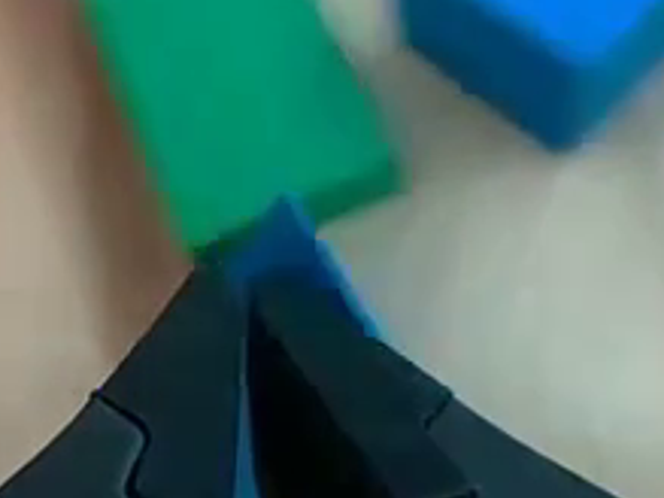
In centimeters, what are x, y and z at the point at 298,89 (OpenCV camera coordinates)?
(-0.5, -2.1, 12.9)

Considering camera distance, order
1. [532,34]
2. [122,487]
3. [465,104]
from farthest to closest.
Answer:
[465,104] → [532,34] → [122,487]

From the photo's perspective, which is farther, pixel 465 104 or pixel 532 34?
pixel 465 104

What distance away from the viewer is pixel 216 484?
64 mm

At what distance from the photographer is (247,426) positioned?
9.4 cm

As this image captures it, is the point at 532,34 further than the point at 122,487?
Yes

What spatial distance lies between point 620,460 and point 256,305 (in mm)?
55

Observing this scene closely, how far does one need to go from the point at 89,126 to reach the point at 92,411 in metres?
0.085

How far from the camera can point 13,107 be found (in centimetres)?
15.1

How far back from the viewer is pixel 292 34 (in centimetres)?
13.1

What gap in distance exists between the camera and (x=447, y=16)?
0.122 metres

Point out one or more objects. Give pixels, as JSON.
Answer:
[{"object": "small blue block", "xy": [289, 259]}]

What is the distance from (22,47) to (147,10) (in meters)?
0.031

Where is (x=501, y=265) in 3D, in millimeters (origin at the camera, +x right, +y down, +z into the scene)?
(21, 2, 134)

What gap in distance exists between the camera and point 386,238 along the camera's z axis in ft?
0.449

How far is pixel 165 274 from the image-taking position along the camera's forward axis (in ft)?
0.460

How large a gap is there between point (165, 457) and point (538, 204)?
0.081 m

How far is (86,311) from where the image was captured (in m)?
0.141
